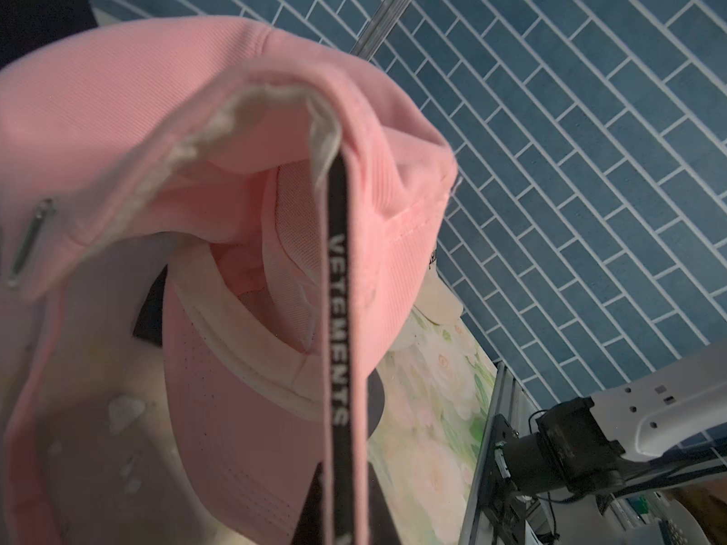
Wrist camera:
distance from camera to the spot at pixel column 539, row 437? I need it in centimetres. Maybe 39.3 centimetres.
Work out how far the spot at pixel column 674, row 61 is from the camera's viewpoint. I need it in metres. I'd say 0.537 metres.
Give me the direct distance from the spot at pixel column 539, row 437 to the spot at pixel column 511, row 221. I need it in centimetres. Looks like 40.9 centimetres.
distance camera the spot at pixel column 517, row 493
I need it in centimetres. Its depth is about 39.6 centimetres.
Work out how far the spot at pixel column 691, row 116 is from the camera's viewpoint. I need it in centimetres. 53.5 centimetres or so.
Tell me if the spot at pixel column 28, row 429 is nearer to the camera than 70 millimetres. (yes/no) No.
